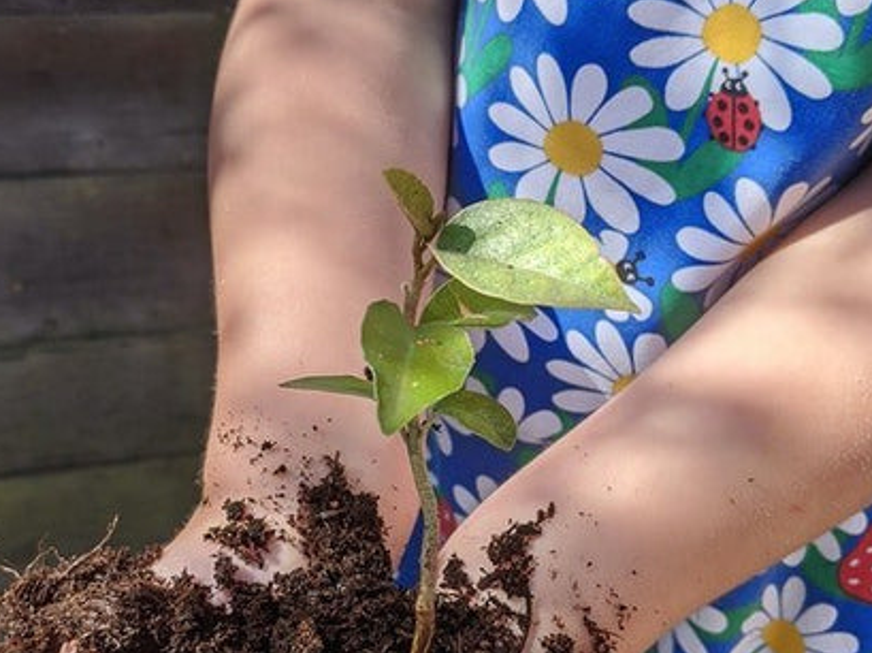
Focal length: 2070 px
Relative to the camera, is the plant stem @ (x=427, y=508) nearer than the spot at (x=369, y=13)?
Yes
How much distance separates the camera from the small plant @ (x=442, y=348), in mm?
486 millimeters
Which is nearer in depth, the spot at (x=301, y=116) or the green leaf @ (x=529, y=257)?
The green leaf @ (x=529, y=257)
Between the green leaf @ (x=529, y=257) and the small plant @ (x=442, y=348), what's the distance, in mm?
30 millimeters
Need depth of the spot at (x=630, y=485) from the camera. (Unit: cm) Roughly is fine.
60 centimeters
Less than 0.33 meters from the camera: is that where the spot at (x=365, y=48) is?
No
